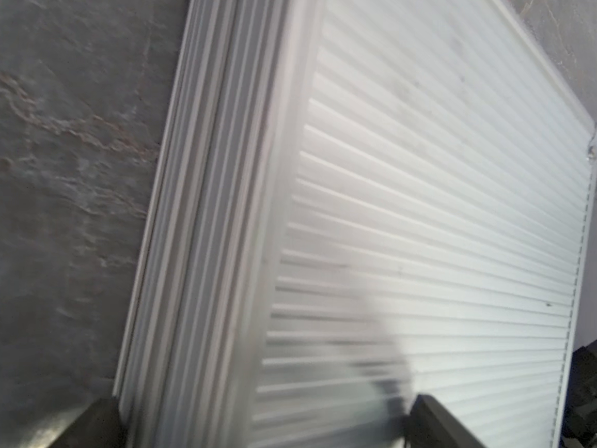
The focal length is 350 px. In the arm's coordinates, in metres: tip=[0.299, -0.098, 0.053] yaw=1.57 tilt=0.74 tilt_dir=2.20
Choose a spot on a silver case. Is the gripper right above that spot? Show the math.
Silver case: pixel (425, 184)
Going straight down, the gripper lands at: (256, 417)
Gap right in the picture ≈ 0.042 m
Gap up in the picture ≈ 0.060 m
Picture right, in the arm's axes = (cos(yaw), sin(yaw)) = (cos(1.57), sin(1.57)) = (0.001, 1.000)
Picture up, in the arm's axes = (-sin(yaw), cos(yaw)) = (-1.000, 0.001)
Move = gap right × picture right + gap up × picture up = 0.042 × (0.001, 1.000) + 0.060 × (-1.000, 0.001) = (-0.060, 0.042) m
Goal = tip + move = (0.299, -0.098) + (-0.060, 0.042) = (0.239, -0.056) m
Length of the move = √((-0.060)² + 0.042²) = 0.073 m
Lined up (within 0.02 m)? 0.073 ≥ 0.02, so no
